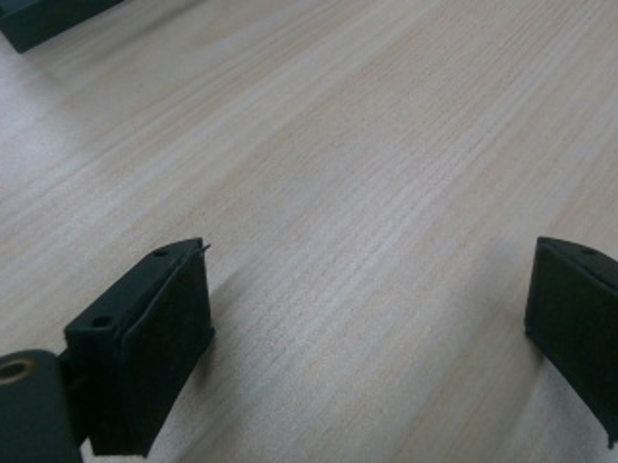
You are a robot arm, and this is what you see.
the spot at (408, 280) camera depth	109 millimetres
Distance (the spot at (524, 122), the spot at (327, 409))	109 millimetres
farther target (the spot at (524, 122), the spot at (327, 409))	the spot at (524, 122)
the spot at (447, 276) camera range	109 millimetres
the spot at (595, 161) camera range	125 millimetres
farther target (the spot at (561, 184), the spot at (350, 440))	the spot at (561, 184)
